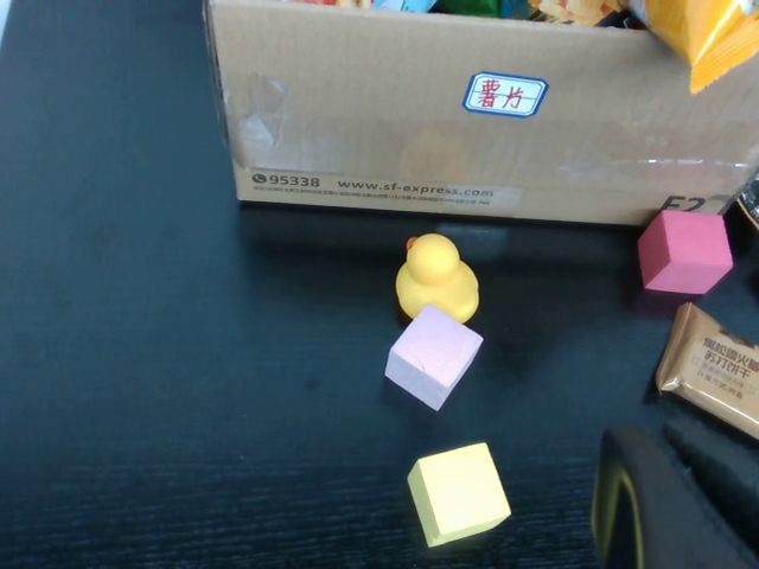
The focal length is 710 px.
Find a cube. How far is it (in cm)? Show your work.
Position in the image: (457, 491)
Opposite edges: (416, 506), (500, 480)
Apparent size = √((500 - 416)² + (506 - 480)²) = 88 px
True size ≈ 4.4 cm
Distance = focal length · true size / apparent size = 710 · 4.4 / 88 = 35.5 cm
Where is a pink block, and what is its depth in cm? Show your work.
Position in the image: (433, 352)
Opposite edges: (407, 390), (454, 321)
Apparent size = √((454 - 407)² + (390 - 321)²) = 83 px
True size ≈ 4.7 cm
Distance = focal length · true size / apparent size = 710 · 4.7 / 83 = 40.2 cm
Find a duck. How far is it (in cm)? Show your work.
Position in the image: (433, 277)
Opposite edges: (398, 273), (477, 281)
Apparent size = √((477 - 398)² + (281 - 273)²) = 79 px
True size ≈ 4.8 cm
Distance = focal length · true size / apparent size = 710 · 4.8 / 79 = 43.1 cm
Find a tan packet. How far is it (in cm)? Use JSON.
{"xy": [709, 366], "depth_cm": 41.8}
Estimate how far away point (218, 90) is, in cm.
37.2
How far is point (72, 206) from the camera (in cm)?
45.0
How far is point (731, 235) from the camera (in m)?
0.481
